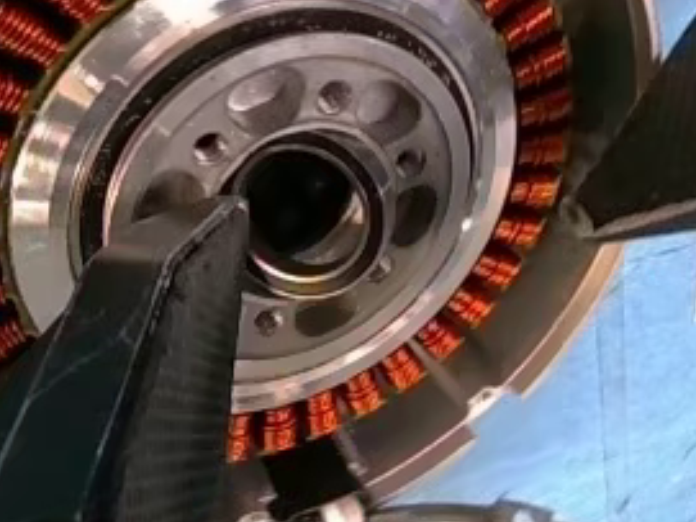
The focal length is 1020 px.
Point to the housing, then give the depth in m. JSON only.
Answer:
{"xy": [234, 124], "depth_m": 0.102}

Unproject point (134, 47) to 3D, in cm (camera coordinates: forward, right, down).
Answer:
(9.3, -2.0, -2.0)

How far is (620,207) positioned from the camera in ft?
0.345

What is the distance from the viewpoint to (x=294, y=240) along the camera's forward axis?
0.111 metres

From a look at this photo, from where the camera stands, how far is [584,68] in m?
0.118

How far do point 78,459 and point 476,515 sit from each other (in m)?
0.075

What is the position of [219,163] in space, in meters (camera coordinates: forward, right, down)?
(0.103, -0.013, -0.010)

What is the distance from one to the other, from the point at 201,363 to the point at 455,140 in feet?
0.138

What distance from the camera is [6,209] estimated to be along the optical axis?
0.316 ft

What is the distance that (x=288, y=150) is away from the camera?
0.343 ft

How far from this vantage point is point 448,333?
129mm

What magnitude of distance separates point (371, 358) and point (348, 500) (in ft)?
0.059

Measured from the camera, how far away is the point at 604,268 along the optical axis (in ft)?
0.413

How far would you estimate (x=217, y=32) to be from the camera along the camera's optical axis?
96 millimetres

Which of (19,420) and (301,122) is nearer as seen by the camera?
(19,420)

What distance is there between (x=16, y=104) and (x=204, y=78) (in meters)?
0.017
